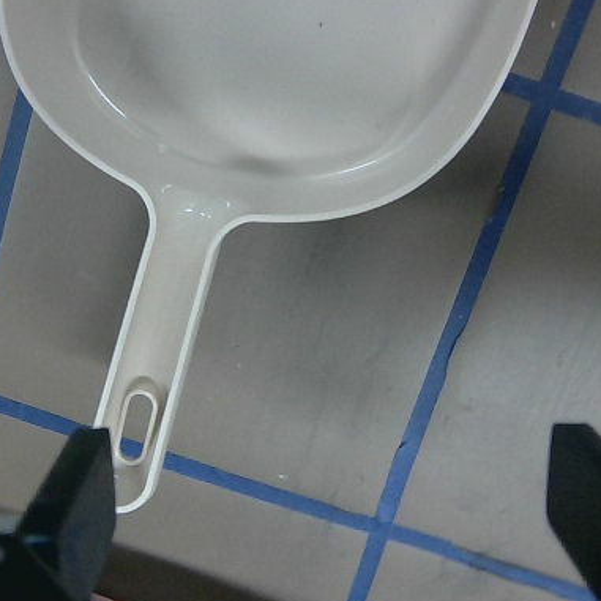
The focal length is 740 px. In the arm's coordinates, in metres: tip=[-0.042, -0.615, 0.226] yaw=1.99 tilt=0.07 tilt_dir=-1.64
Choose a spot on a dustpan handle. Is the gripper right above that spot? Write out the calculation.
Dustpan handle: at (158, 333)
Where the gripper would land: (337, 258)
Error right in the image ≈ -0.074 m
Error up in the image ≈ -0.019 m
Image right, in the arm's axes = (cos(yaw), sin(yaw)) = (cos(1.99), sin(1.99)) = (-0.407, 0.913)
Image up, in the arm's axes = (-sin(yaw), cos(yaw)) = (-0.913, -0.407)
Move = error right × image right + error up × image up = -0.074 × (-0.407, 0.913) + (-0.019) × (-0.913, -0.407) = (0.047, -0.060) m
Goal = tip + move = (-0.042, -0.615) + (0.047, -0.060) = (0.005, -0.675) m
Length of the move = √(0.047² + (-0.060)²) = 0.076 m
Lined up (within 0.02 m)? 0.076 ≥ 0.02, so no
